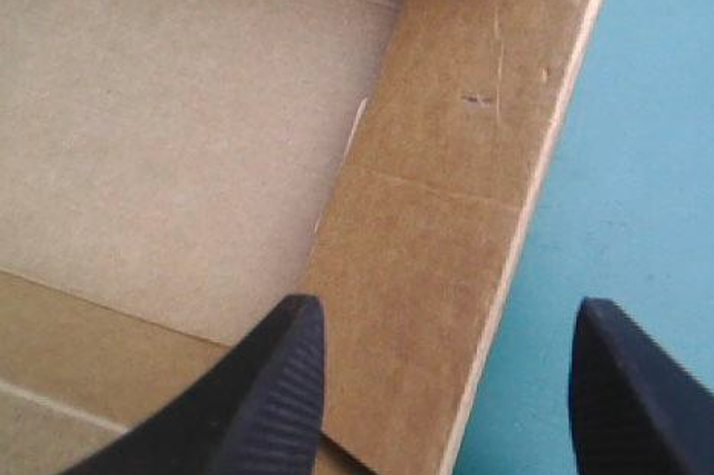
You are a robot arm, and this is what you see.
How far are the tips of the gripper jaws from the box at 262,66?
231 millimetres
